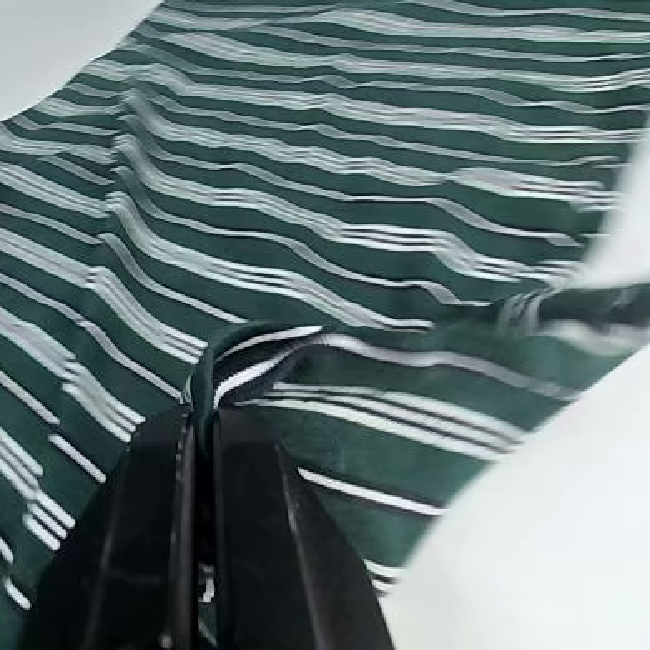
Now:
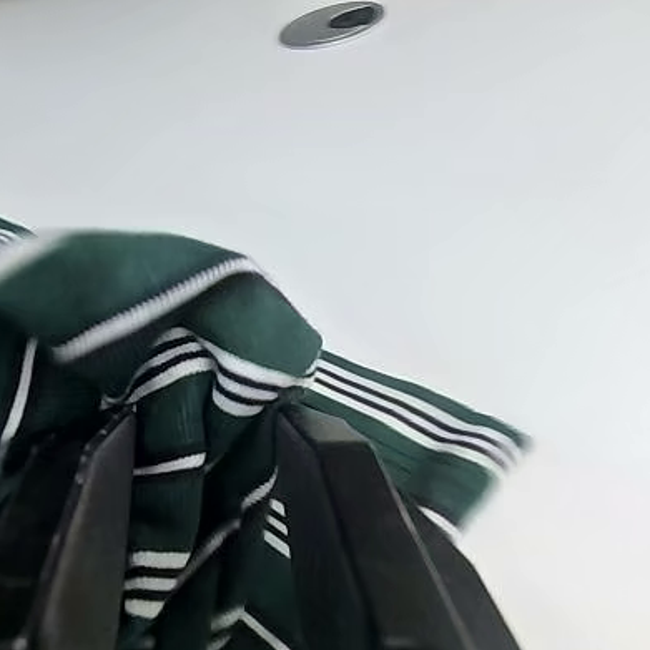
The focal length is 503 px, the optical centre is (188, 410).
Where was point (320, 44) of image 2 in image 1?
out of view
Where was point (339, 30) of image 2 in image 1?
out of view
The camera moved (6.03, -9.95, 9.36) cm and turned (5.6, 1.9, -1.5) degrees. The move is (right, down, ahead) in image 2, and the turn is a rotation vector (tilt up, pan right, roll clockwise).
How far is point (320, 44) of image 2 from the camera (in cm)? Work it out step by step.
In image 1: out of view, so can't triangulate
Depth by eye ≈ 27.8 cm
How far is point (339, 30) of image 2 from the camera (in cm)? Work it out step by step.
In image 1: out of view, so can't triangulate
Depth by eye ≈ 27.9 cm
